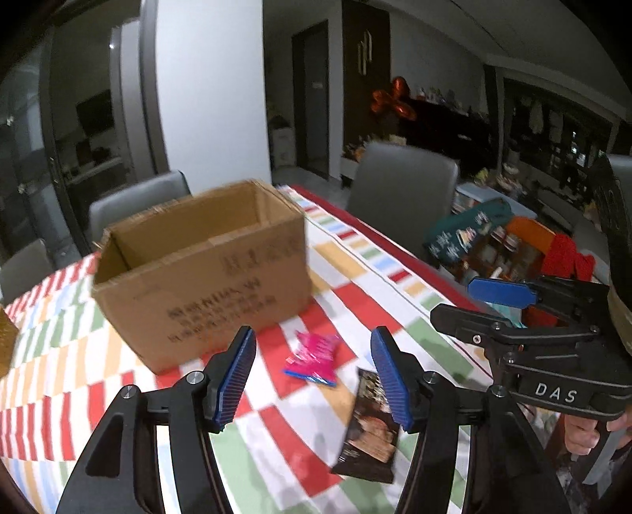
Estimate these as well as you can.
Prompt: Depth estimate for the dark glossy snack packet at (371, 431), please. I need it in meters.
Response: 0.191 meters

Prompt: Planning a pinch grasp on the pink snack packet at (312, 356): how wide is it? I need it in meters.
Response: 0.047 meters

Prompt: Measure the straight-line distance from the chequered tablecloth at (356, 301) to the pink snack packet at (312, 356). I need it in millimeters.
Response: 129 millimeters

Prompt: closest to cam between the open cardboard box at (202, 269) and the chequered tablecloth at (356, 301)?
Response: the open cardboard box

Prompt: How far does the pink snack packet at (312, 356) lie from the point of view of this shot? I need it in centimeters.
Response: 24.7 centimeters

